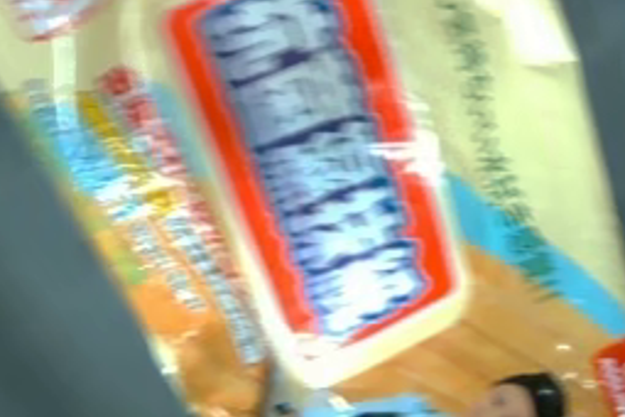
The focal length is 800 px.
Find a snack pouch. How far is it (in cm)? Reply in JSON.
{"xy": [263, 25], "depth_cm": 16.6}
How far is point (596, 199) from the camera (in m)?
0.189
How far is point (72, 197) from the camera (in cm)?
18.6
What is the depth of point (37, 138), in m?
0.179
